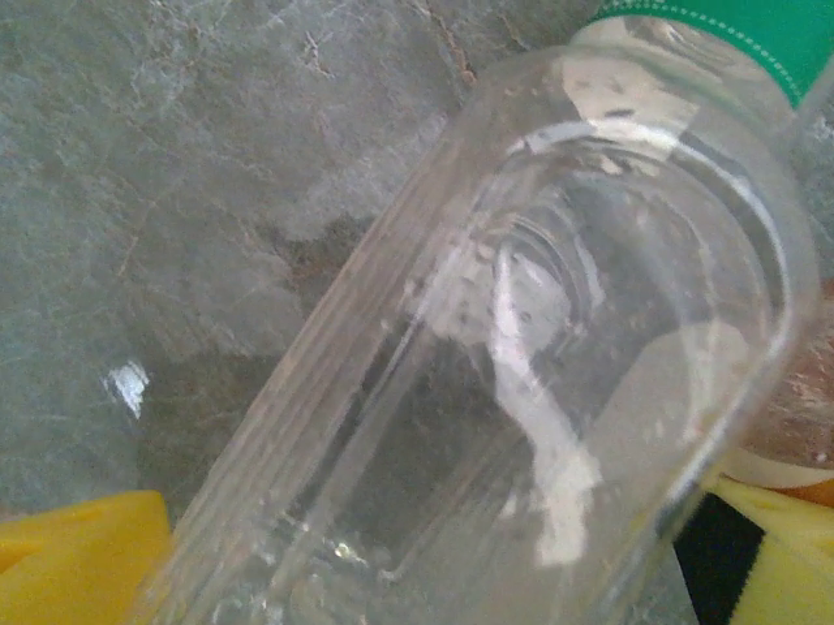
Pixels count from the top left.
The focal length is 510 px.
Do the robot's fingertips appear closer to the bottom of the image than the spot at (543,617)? No.
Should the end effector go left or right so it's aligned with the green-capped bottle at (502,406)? Right.
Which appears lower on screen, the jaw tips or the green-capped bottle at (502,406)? The jaw tips.
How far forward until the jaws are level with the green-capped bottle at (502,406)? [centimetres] About 2.6 centimetres.
